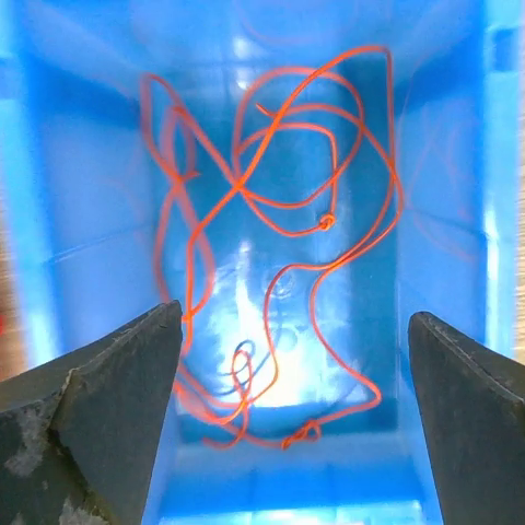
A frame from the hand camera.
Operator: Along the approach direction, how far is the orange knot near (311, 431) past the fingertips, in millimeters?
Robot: 16 millimeters.
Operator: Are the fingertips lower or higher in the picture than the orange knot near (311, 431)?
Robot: Higher.
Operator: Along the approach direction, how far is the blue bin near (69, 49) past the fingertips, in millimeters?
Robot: 70 millimeters.
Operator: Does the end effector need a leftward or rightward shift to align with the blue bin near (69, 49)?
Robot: Left.
